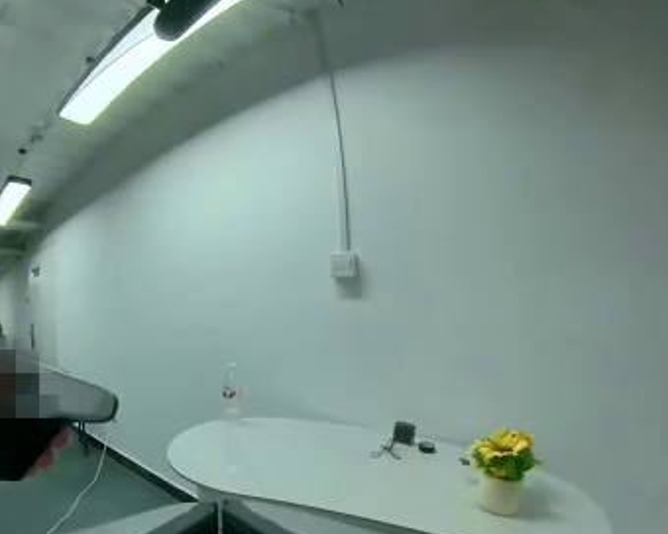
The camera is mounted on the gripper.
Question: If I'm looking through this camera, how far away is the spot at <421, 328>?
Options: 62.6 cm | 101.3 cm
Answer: 101.3 cm

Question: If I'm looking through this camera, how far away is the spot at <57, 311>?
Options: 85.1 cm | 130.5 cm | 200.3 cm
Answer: 200.3 cm

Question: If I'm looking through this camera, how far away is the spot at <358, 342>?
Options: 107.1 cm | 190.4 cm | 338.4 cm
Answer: 107.1 cm

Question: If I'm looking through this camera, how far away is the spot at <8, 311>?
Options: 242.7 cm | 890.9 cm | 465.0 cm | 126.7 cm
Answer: 242.7 cm

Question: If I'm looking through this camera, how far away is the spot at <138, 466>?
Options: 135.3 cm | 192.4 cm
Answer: 135.3 cm

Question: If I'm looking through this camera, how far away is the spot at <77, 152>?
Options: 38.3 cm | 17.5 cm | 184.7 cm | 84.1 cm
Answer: 184.7 cm

